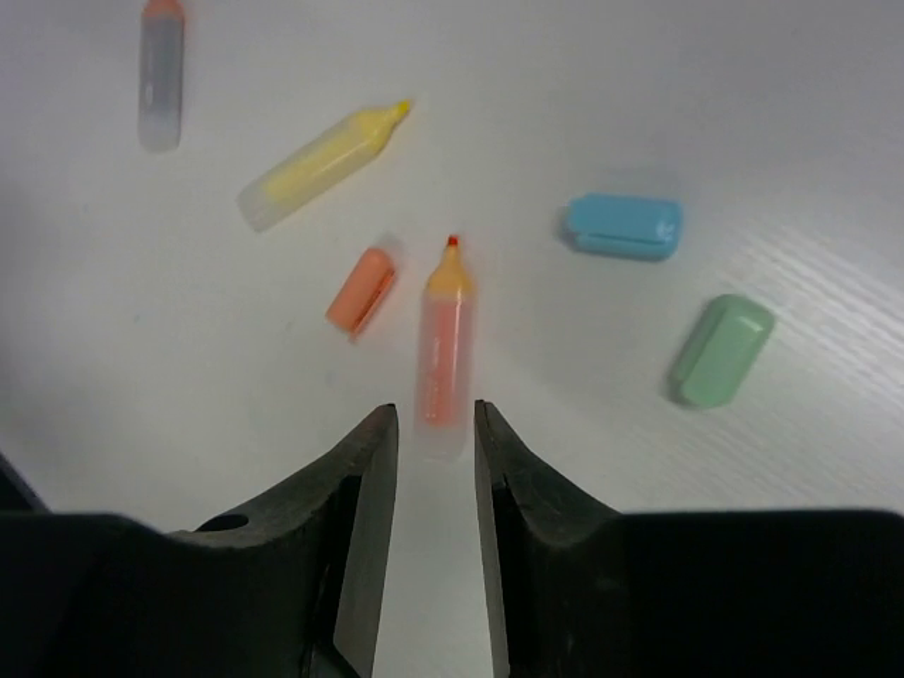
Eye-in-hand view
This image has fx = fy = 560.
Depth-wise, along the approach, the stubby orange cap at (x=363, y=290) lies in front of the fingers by 10.3 cm.
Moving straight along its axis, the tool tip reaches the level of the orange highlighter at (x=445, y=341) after 8.1 cm.
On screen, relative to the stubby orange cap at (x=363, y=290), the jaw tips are lower.
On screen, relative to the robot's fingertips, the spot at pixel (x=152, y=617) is lower.
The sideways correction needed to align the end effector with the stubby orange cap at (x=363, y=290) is 3.6 cm left.
